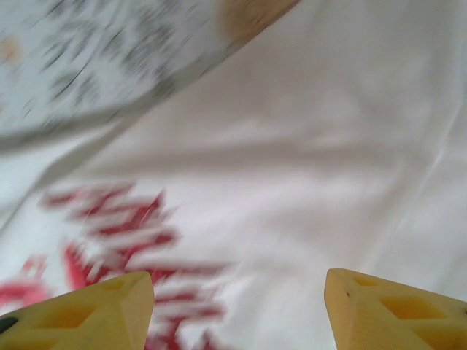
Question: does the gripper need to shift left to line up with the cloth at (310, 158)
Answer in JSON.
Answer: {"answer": false}

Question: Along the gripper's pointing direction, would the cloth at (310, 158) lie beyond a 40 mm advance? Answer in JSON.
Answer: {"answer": true}

